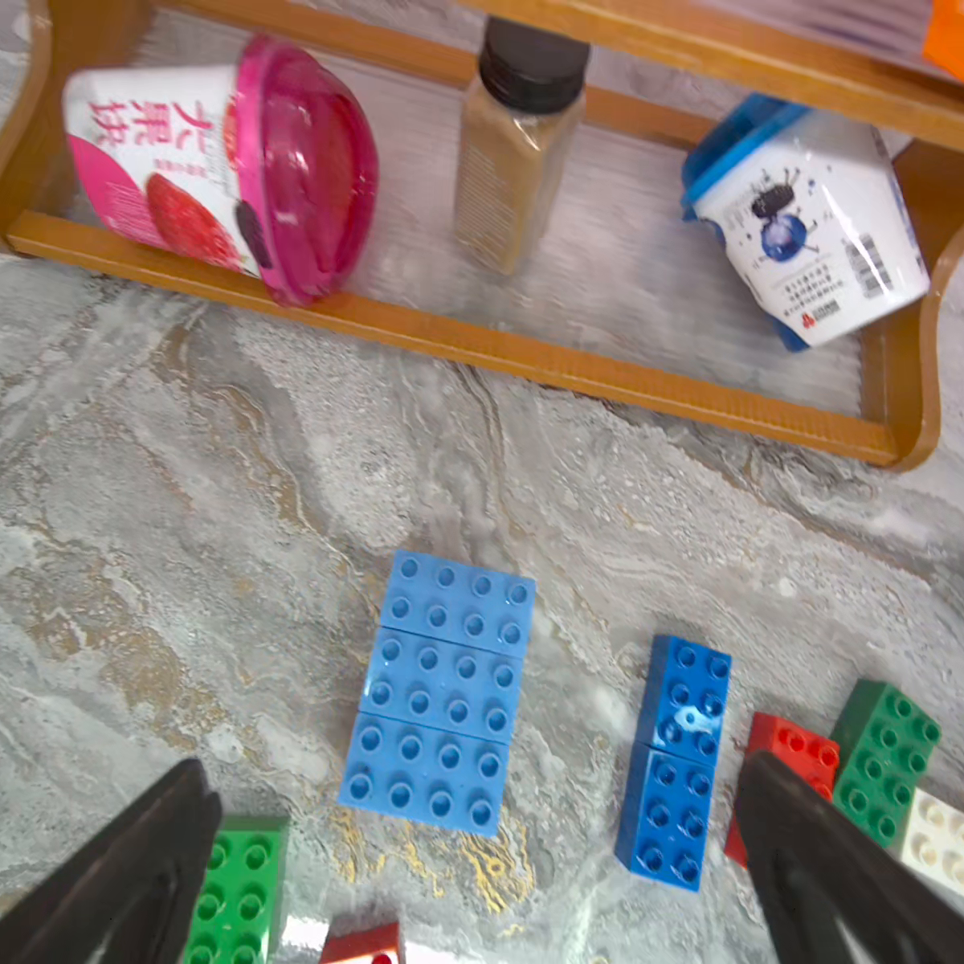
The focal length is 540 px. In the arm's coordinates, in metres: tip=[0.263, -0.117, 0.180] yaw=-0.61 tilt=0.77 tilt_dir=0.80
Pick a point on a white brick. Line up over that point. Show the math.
White brick: pixel (952, 848)
Spot straight below the gripper: (431, 704)
Offset right in the picture ≈ 0.241 m
Offset up in the picture ≈ -0.064 m
Picture right, in the arm's axes = (cos(yaw), sin(yaw)) = (cos(-0.61), sin(-0.61)) = (0.820, -0.573)
Picture up, in the arm's axes = (-sin(yaw), cos(yaw)) = (0.573, 0.820)
Move = offset right · picture right + offset up · picture up = 0.241 · (0.820, -0.573) + (-0.064) · (0.573, 0.820) = (0.161, -0.191) m
Goal = tip + move = (0.263, -0.117) + (0.161, -0.191) = (0.424, -0.308) m
Distance to move = √(0.161² + (-0.191)²) = 0.250 m
Already lined up (within 0.02 m)? 0.250 ≥ 0.02, so no
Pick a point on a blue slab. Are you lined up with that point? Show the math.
Blue slab: pixel (459, 604)
Spot straight below the gripper: (431, 704)
Offset right in the picture ≈ 0.012 m
Offset up in the picture ≈ 0.037 m
Picture right, in the arm's axes = (cos(yaw), sin(yaw)) = (cos(-0.61), sin(-0.61)) = (0.820, -0.573)
Picture up, in the arm's axes = (-sin(yaw), cos(yaw)) = (0.573, 0.820)
Move = offset right · picture right + offset up · picture up = 0.012 · (0.820, -0.573) + 0.037 · (0.573, 0.820) = (0.031, 0.023) m
Goal = tip + move = (0.263, -0.117) + (0.031, 0.023) = (0.294, -0.094) m
Distance to move = √(0.031² + 0.023²) = 0.039 m
Lined up (within 0.02 m)? 0.039 ≥ 0.02, so no
